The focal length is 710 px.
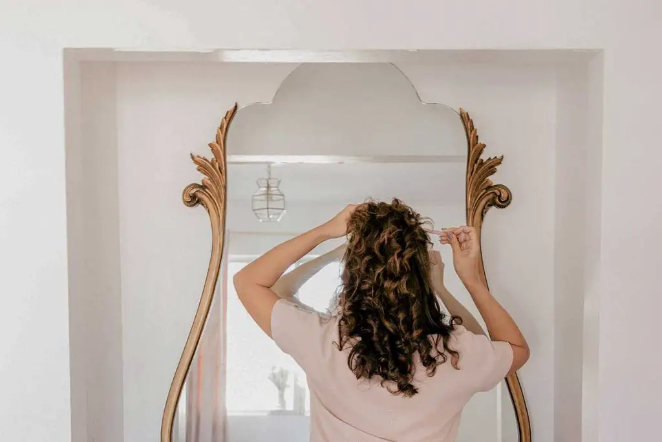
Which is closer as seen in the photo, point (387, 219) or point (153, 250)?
point (387, 219)

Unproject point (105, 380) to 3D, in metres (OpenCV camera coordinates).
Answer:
(-0.56, 0.40, 1.77)

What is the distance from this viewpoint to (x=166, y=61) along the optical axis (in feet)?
5.29

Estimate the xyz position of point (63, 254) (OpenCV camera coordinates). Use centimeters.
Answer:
(-54, 7, 143)

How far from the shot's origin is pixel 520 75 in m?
1.76

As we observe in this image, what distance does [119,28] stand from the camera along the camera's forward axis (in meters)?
1.42

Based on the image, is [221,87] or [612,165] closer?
[612,165]

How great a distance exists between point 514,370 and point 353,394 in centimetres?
35

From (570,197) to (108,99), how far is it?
3.76ft

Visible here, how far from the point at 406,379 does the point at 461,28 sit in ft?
2.29

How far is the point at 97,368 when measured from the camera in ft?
5.78

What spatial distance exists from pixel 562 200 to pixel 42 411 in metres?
1.26

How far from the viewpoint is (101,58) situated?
1497mm

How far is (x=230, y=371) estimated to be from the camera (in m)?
1.74

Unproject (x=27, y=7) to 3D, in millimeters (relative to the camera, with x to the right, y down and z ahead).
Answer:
(-607, -427, 1420)

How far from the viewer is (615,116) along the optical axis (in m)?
1.43

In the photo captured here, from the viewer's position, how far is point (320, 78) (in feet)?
5.62

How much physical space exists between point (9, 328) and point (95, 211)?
396 millimetres

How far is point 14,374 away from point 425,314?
826mm

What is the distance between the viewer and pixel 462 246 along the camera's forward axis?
1537mm

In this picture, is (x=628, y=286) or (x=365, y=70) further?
(x=365, y=70)
